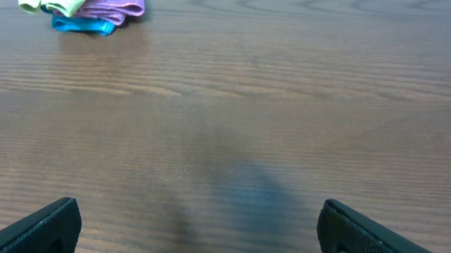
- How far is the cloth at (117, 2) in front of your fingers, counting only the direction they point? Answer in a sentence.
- The fingertips would come level with the cloth at (117, 2) after a forward move of 34.8 cm.
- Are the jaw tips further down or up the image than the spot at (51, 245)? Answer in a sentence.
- In the image, the jaw tips appear further up.
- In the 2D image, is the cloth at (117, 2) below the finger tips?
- No.
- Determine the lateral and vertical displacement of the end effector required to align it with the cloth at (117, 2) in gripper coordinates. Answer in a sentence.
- It's 11.8 cm to the left and 6.0 cm up in the gripper's frame.
